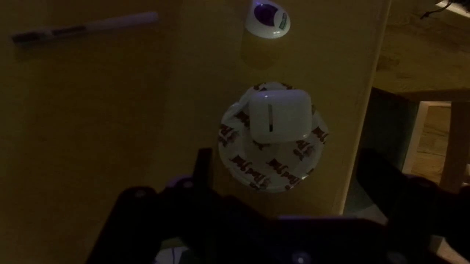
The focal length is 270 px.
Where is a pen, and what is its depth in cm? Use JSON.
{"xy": [84, 27], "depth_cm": 28.0}
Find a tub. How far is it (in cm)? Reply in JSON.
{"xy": [271, 168], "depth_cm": 24.2}
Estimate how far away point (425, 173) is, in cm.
135.9
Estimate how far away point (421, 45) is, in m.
1.297
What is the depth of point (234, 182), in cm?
32.1
